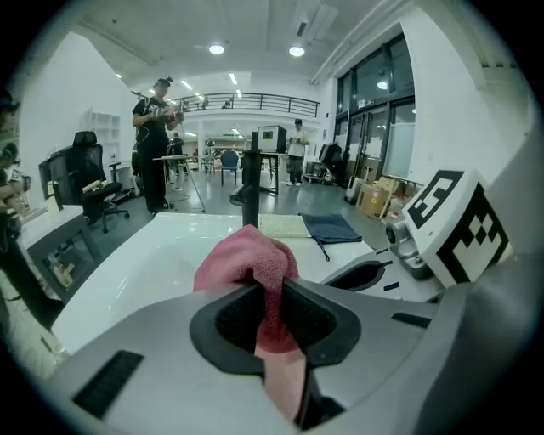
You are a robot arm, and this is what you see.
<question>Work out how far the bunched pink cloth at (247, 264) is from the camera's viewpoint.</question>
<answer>About 96 millimetres.</answer>
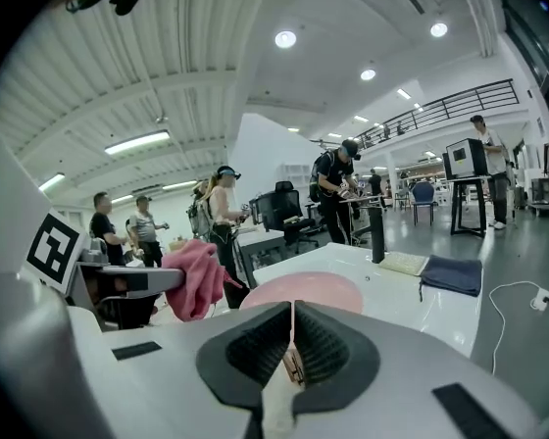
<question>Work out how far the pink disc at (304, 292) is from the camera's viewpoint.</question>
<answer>About 359 millimetres.</answer>
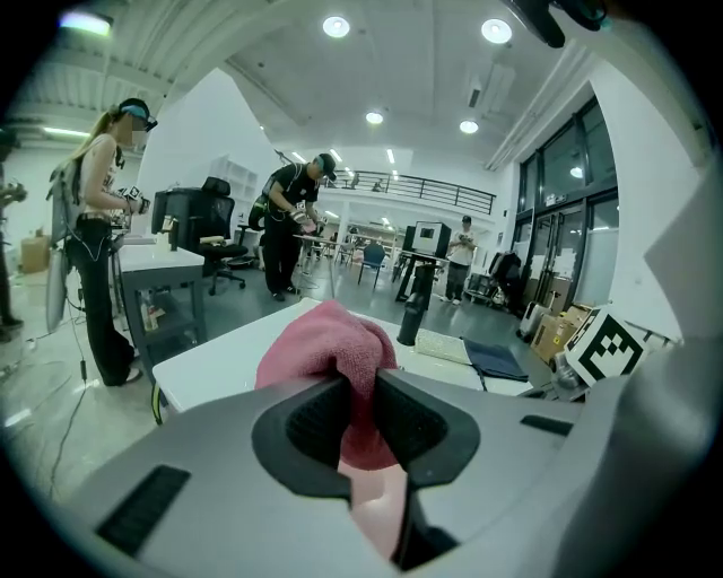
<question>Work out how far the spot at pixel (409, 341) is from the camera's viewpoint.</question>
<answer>About 367 millimetres.</answer>
